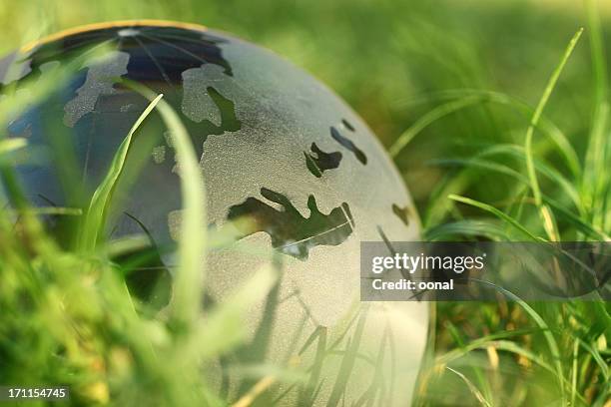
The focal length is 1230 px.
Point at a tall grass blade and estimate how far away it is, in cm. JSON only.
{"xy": [530, 134], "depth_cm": 26.5}
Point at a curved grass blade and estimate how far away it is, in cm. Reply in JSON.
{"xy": [107, 189], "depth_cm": 20.2}
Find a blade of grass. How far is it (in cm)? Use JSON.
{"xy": [189, 220], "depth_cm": 18.2}
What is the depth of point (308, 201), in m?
0.225
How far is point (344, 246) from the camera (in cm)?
22.6
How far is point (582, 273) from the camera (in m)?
0.250
